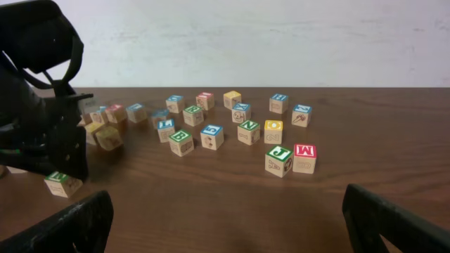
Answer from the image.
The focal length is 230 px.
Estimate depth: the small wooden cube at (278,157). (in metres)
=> about 0.323 metres
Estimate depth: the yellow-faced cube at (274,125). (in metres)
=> about 0.392 metres
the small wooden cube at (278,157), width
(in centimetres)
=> about 4.2 centimetres
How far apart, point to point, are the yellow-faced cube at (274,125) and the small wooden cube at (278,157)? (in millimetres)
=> about 83 millimetres
